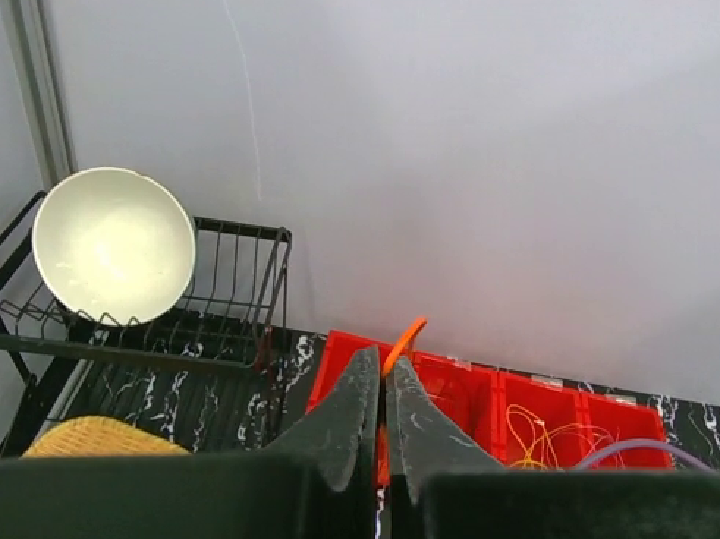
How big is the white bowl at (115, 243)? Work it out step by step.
Actual span ≈ 15.4 cm
Edges: (36, 215), (190, 276)
Apparent span = sqrt((190 - 36)^2 + (276 - 215)^2) = 166 px
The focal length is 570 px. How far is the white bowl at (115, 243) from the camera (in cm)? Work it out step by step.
Distance from the camera = focal length * actual span / apparent span = 570 * 15.4 / 166 = 52.9 cm
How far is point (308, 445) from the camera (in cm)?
8.5
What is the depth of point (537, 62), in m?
0.573
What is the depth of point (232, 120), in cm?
63.2
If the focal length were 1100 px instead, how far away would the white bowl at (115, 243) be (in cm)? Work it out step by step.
Distance from the camera = focal length * actual span / apparent span = 1100 * 15.4 / 166 = 102.0 cm
